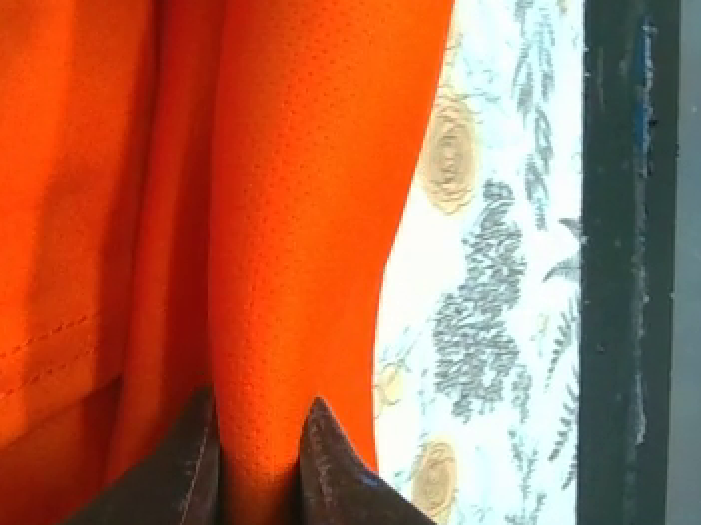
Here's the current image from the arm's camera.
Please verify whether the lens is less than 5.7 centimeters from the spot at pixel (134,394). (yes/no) no
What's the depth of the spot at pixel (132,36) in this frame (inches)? Roughly 5.5 inches.
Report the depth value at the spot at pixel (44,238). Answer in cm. 12.8 centimeters or so.
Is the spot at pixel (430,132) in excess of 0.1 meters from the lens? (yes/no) yes
